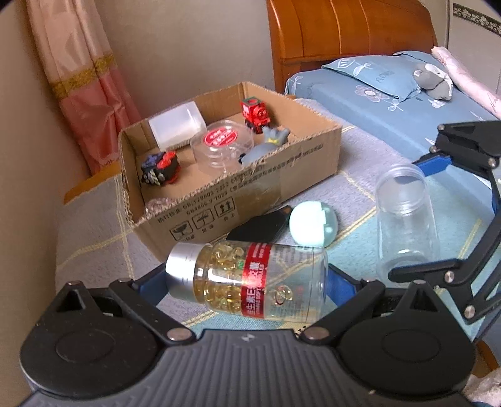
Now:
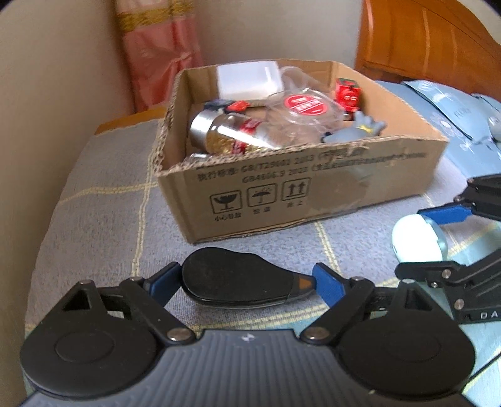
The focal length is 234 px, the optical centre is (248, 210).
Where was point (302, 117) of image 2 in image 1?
[220, 149]
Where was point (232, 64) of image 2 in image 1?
[159, 115]
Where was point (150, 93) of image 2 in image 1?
[97, 148]
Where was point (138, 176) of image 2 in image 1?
[113, 228]
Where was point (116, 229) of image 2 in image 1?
[112, 273]
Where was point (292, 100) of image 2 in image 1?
[210, 136]
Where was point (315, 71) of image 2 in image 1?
[229, 96]
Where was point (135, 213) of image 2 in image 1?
[122, 257]
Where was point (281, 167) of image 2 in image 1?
[209, 197]
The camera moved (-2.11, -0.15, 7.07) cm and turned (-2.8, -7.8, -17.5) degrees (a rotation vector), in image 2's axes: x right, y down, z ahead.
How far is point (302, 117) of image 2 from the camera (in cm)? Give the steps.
Same point in image 1: (220, 149)
Lens distortion: too large to triangulate
Estimated depth: about 20.3 cm
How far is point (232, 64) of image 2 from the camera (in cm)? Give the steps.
Same point in image 1: (159, 115)
Lens distortion: too large to triangulate
Estimated depth: about 27.5 cm
